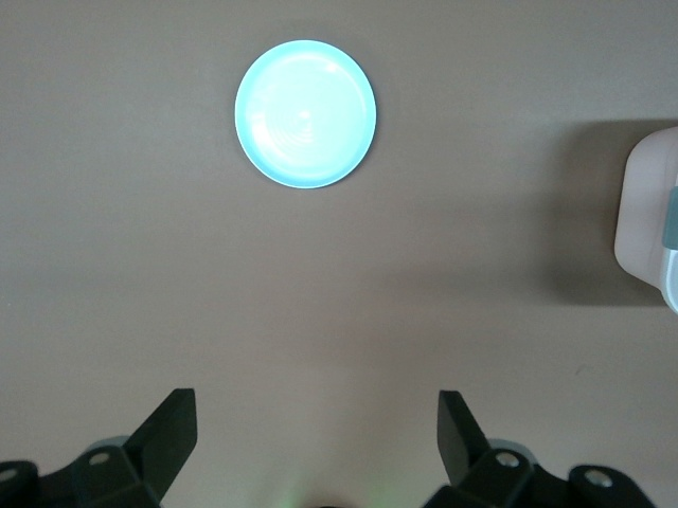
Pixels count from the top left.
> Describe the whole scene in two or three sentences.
A plain greyish surface is seen from above, with a bright, pale blue disc that looks like a plate or lid lying on it. A white, rounded object with blue-green parts is cut off by the right edge and casts a dark shadow to its left. Two black gripper fingers reach in from the bottom corners.
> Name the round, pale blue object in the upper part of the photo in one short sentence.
It looks like a small round plate or lid.
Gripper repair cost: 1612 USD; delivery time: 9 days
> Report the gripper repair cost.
The gripper repair cost is 1612 USD.
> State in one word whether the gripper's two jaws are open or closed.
Open
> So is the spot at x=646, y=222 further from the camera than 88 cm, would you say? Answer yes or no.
no
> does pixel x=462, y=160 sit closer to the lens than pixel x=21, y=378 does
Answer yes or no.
yes
